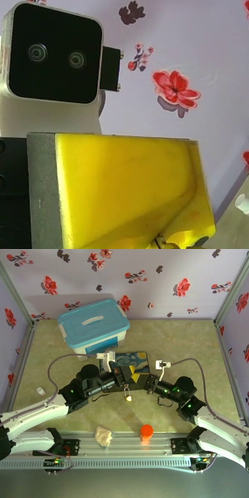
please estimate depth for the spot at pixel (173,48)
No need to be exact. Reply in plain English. From the viewpoint of this photo, the spot at pixel (173,48) is 30 in away.
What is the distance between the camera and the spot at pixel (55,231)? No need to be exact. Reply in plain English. The spot at pixel (55,231) lies at roughly 4 in from the camera.
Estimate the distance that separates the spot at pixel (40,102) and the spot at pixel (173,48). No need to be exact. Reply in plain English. A straight line from the spot at pixel (40,102) to the spot at pixel (173,48) would be 25 in long.
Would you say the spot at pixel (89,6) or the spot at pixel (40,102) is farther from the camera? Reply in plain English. Seen from the camera, of the spot at pixel (89,6) and the spot at pixel (40,102) the further one is the spot at pixel (89,6).
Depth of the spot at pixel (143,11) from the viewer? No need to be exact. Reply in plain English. The range from the camera to the spot at pixel (143,11) is 30 in.
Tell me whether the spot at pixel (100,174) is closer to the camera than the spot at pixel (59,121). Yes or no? yes
